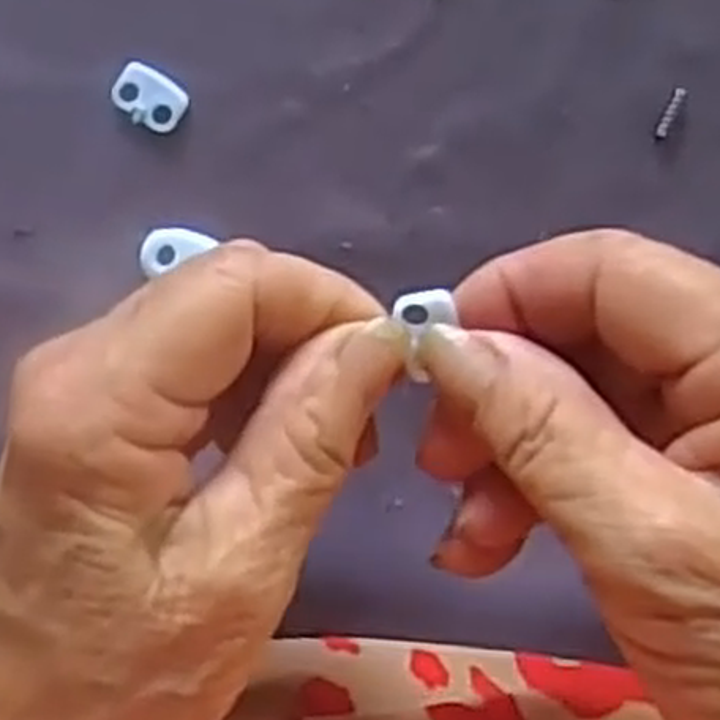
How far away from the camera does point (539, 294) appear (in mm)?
232

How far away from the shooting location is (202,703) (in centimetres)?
22.4

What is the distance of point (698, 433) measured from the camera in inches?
8.69

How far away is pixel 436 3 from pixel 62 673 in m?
0.179

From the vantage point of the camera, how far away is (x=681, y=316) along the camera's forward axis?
0.721 feet

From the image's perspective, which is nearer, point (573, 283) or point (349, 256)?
point (573, 283)

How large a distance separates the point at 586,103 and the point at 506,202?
30 millimetres

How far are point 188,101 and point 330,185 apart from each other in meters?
0.041

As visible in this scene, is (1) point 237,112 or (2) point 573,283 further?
(1) point 237,112

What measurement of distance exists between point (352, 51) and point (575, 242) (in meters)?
0.098

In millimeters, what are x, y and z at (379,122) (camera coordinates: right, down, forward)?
(5, -58, 304)

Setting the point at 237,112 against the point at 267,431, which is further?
the point at 237,112

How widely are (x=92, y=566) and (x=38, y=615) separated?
0.047 feet

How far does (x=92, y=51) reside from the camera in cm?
30.5

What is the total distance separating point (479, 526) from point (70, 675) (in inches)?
3.25

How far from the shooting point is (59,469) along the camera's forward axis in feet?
0.696

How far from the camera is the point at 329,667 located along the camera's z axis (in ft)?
0.976

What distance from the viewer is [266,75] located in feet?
0.996

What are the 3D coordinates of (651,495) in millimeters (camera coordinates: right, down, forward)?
(47, 22, 213)

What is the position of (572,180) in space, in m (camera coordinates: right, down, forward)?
(0.050, -0.043, 0.301)

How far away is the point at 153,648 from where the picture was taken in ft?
0.715
